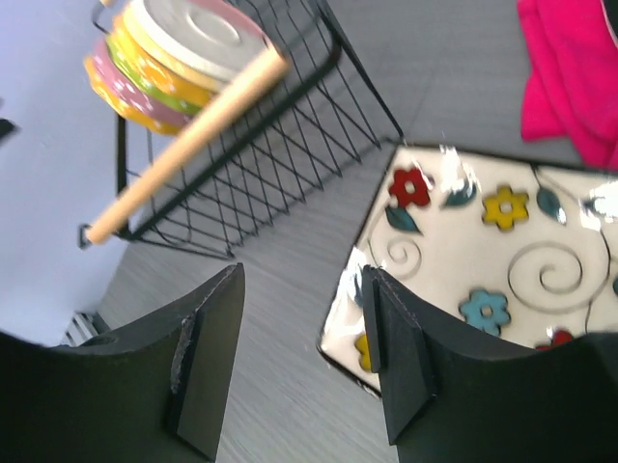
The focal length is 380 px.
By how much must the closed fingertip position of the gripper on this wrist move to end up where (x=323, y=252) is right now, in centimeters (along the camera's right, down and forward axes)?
(1.7, 0.6, 27.9)

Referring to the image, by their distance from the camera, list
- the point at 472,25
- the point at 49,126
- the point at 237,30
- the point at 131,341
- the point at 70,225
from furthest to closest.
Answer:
1. the point at 70,225
2. the point at 49,126
3. the point at 237,30
4. the point at 472,25
5. the point at 131,341

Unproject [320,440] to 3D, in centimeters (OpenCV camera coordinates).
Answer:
(0.9, 20.4, 36.5)

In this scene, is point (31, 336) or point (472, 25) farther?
point (31, 336)

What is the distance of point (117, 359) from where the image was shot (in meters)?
0.055

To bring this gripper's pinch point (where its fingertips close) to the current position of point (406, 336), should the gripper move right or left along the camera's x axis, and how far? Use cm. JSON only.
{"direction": "right", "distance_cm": 2.6}

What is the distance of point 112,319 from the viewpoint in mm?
664

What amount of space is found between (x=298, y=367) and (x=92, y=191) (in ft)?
1.795

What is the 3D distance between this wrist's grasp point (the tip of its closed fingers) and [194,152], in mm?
189

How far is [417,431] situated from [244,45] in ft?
1.848

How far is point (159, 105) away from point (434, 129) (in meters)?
0.354

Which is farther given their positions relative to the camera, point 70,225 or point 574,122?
point 70,225

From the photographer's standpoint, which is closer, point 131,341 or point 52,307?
point 131,341

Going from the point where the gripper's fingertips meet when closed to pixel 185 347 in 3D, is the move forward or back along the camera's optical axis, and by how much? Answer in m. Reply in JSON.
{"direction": "back", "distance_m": 0.066}

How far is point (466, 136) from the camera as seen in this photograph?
365 millimetres

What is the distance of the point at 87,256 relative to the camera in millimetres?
739

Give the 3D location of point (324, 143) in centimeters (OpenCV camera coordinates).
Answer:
(1.8, -11.0, 47.3)

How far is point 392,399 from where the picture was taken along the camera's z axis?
4.27 inches

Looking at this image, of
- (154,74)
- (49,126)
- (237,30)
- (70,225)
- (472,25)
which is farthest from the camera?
(70,225)

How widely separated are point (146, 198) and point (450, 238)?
0.257m

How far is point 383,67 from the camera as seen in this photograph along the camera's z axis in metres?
0.455

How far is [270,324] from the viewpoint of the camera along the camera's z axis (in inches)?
17.48

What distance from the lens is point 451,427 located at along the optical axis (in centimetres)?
6.5

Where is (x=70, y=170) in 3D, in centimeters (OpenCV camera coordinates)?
(-43.0, -10.9, 67.2)

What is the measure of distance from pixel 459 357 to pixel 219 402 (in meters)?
0.080

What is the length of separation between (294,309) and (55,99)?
547 mm

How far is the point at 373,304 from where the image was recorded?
138mm
